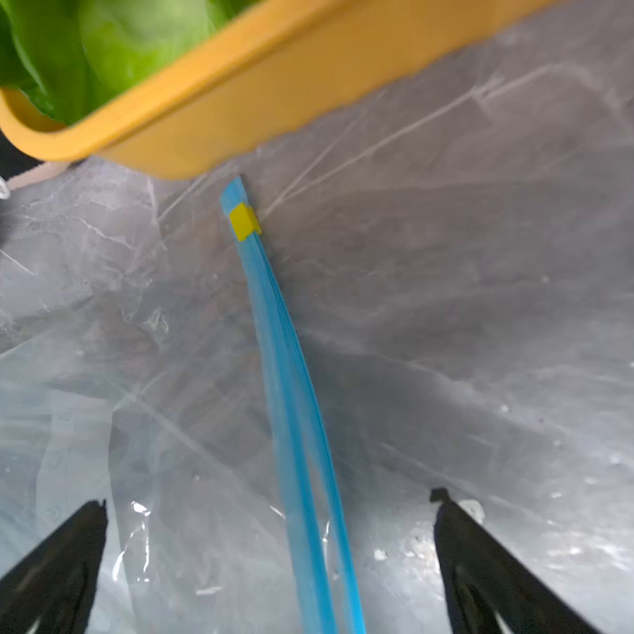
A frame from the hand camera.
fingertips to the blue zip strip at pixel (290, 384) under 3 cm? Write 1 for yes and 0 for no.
0
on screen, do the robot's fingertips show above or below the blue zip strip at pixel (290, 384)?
below
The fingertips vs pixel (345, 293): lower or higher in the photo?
lower
